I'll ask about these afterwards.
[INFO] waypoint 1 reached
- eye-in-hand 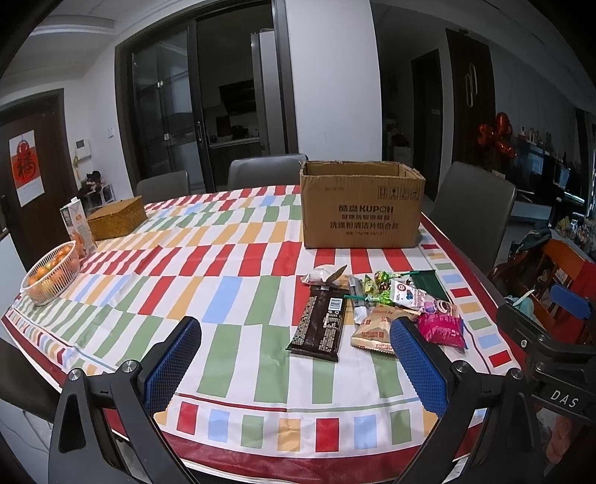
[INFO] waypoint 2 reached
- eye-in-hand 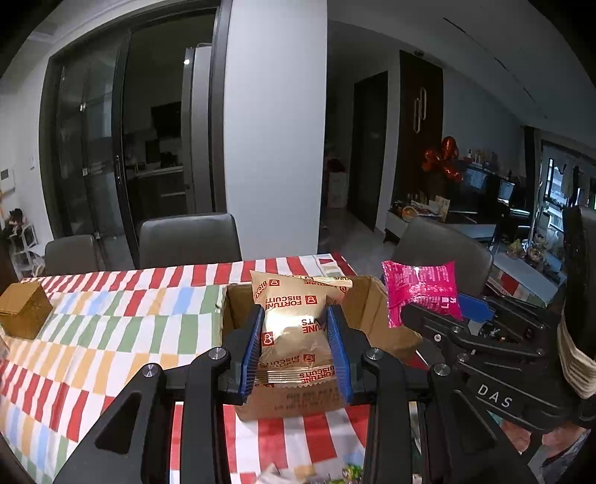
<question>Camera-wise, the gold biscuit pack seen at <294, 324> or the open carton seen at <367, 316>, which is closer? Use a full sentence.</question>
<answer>In the depth comparison of the gold biscuit pack seen at <294, 324> and the open carton seen at <367, 316>, the closer one is the gold biscuit pack.</answer>
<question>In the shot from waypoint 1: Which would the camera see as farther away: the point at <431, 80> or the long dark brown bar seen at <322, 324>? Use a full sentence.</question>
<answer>Between the point at <431, 80> and the long dark brown bar seen at <322, 324>, the greater distance from the camera belongs to the point at <431, 80>.</answer>
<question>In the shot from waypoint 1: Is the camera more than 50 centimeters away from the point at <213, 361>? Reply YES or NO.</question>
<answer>NO.</answer>
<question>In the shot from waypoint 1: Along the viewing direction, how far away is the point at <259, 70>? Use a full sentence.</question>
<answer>The distance from the camera to the point at <259, 70> is 135.8 centimeters.</answer>
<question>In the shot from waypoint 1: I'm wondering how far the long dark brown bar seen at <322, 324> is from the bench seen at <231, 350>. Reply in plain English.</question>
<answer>Straight-line distance, the bench seen at <231, 350> to the long dark brown bar seen at <322, 324>: 12.2 centimeters.</answer>
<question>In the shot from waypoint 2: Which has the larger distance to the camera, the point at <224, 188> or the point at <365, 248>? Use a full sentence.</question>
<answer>Between the point at <365, 248> and the point at <224, 188>, the one that lies farther from the camera is the point at <365, 248>.</answer>
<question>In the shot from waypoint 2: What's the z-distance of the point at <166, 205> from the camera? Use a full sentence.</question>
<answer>The point at <166, 205> lies at roughly 298.3 centimeters from the camera.</answer>
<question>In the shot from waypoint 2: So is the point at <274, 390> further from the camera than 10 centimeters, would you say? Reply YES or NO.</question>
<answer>YES.</answer>
